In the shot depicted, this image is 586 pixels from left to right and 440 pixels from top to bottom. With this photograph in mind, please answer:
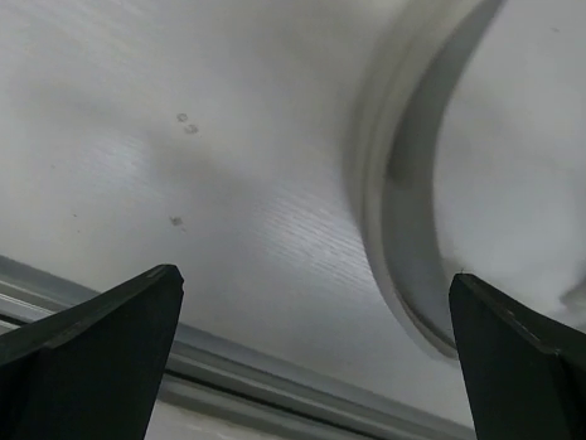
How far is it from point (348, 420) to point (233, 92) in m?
0.187

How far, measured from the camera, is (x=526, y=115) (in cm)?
19.8

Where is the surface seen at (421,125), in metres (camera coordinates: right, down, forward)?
(0.052, -0.038, 0.195)

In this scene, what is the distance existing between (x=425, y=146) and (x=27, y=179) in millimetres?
153

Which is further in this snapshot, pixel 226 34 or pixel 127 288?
pixel 226 34

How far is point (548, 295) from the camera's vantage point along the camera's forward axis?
245mm

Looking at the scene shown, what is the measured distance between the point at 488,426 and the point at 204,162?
13.4cm

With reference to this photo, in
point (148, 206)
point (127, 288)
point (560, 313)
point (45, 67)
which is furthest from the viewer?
point (560, 313)

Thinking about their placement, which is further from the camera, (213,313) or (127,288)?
(213,313)

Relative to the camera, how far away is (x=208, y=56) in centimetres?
17.6

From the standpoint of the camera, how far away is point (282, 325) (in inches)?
9.19

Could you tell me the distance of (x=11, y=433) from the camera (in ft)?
0.250

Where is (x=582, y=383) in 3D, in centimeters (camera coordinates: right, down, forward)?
(4.1, 2.3, 6.6)

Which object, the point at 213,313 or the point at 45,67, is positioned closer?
the point at 45,67

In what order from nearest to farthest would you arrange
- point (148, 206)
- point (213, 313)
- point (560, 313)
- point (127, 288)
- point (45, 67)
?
point (127, 288) < point (45, 67) < point (148, 206) < point (213, 313) < point (560, 313)

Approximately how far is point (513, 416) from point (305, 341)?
153 mm

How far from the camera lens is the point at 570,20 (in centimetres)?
18.2

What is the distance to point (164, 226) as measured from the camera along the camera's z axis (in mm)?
204

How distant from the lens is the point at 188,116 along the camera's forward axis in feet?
0.605

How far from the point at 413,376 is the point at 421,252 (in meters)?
0.078

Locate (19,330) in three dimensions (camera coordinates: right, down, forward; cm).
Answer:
(-5.2, 2.1, 9.8)

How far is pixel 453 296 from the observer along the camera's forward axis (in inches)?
5.51

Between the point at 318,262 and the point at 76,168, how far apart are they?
103 mm
